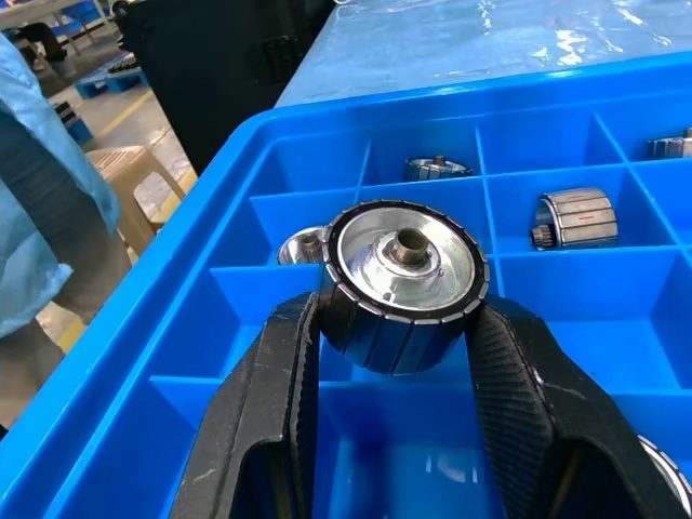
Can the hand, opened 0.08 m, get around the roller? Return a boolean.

true

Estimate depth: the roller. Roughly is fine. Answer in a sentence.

The distance from the camera to the roller comes out to 0.09 m.

